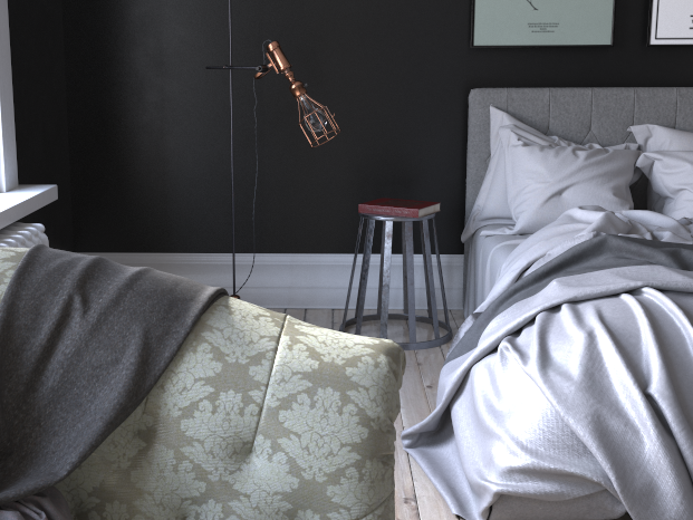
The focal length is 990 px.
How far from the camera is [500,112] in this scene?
549 cm

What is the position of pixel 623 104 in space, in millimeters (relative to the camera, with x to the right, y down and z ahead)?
(1520, -859, 5564)

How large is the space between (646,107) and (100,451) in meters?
4.51

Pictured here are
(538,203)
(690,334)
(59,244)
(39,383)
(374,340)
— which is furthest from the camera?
(59,244)

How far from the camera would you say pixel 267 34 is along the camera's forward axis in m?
5.62

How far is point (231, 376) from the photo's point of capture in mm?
1804

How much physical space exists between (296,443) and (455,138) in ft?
13.7

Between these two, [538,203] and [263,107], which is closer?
[538,203]

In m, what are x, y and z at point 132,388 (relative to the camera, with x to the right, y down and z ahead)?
(-0.38, 0.23, 1.73)

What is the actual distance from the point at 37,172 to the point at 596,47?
314 cm

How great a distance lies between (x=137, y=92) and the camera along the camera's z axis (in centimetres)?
567

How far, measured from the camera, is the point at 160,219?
5828mm

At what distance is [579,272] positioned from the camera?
372 cm

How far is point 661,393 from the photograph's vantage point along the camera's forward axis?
121 inches

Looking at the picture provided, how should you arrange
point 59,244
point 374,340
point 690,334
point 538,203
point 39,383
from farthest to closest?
point 59,244
point 538,203
point 690,334
point 374,340
point 39,383

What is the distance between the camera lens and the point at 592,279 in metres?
3.62

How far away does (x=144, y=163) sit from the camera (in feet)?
18.9

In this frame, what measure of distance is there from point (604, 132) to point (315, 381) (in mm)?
4150

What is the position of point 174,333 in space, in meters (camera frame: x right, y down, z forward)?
(-0.32, 0.13, 1.81)

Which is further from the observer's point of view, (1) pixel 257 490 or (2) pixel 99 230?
(2) pixel 99 230

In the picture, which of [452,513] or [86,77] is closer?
[452,513]

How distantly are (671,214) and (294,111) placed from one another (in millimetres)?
2124

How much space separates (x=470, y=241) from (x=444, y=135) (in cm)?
63
